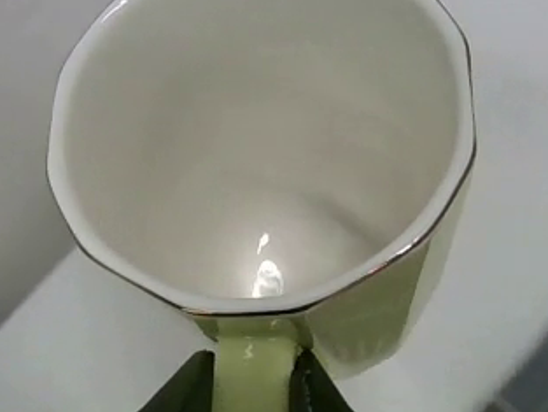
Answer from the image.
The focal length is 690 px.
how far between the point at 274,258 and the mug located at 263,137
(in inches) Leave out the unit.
1.5

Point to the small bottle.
Small bottle not visible.

